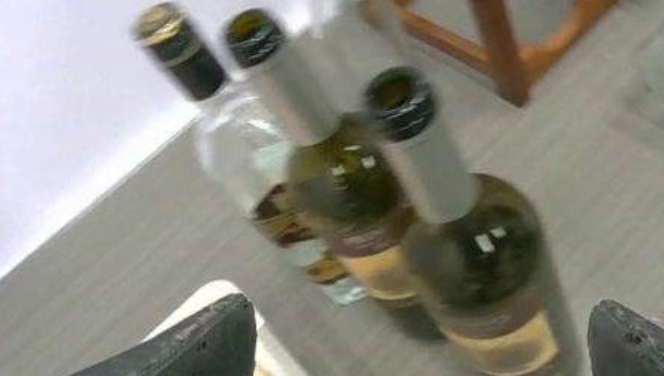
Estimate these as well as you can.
Estimate the extra distance from the camera to the point at 180,298 compared with the point at 384,276. (Unit: inches)
Answer: The point at 180,298 sits 9.1 in further back.
With the point at 582,373 as zero, what's the depth of the point at 57,373 in inches?
Answer: The point at 57,373 is farther by 8.6 in.
Report the depth value at the point at 648,241. (Unit: inches)
Answer: Depth: 18.1 in.
What's the camera depth reading for the point at 278,150 in inches?
Answer: It's about 16.0 in away.
